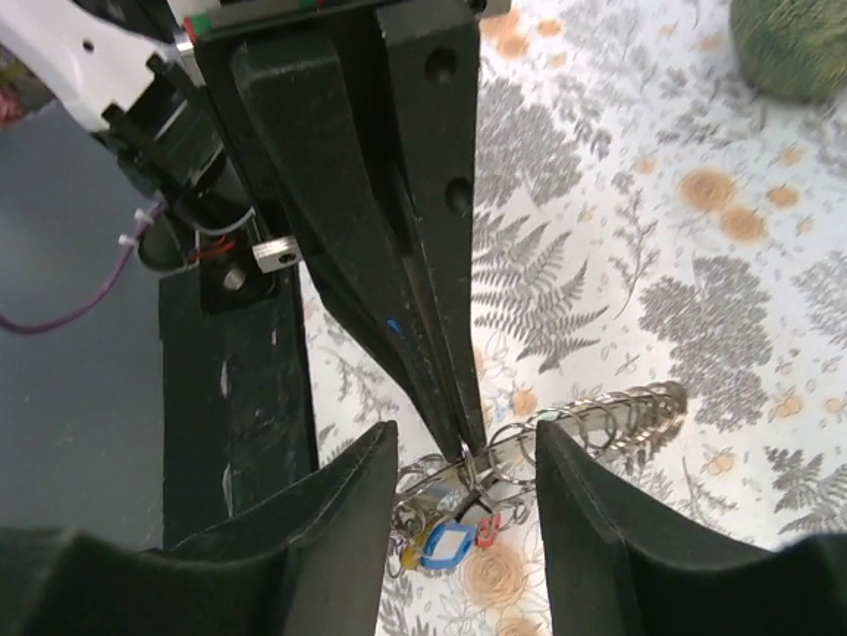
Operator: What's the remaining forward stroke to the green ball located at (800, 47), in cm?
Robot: 33.4 centimeters
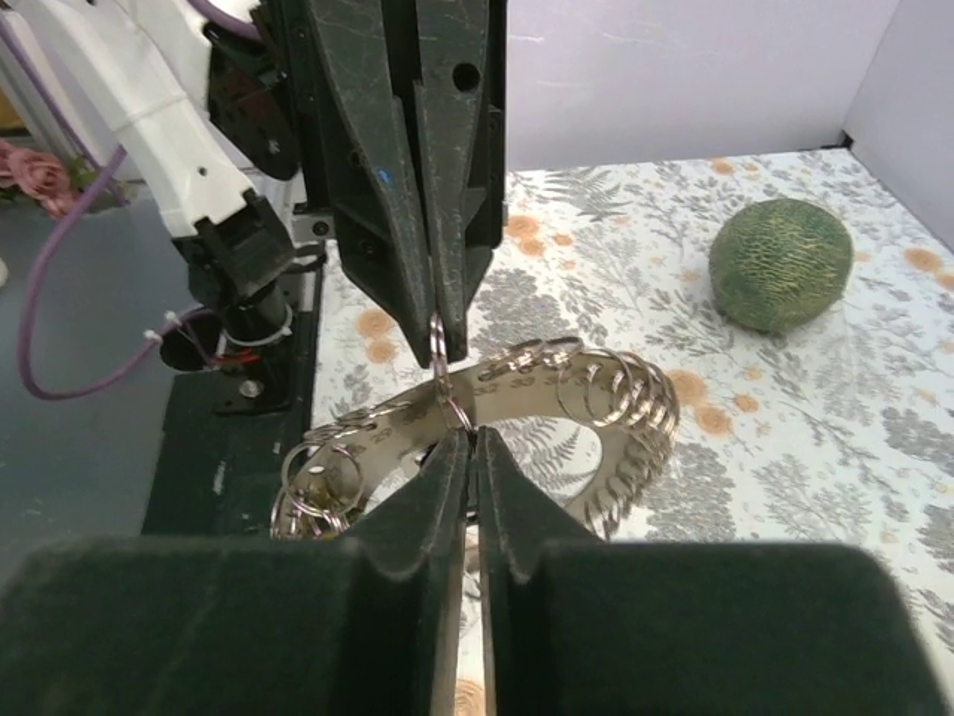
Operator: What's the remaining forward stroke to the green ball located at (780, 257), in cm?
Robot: 30.6 centimeters
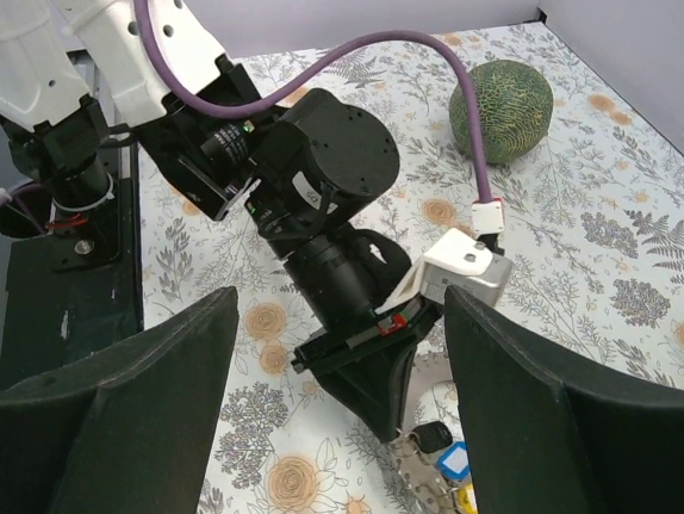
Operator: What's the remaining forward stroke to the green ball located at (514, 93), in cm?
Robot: 36.9 centimeters
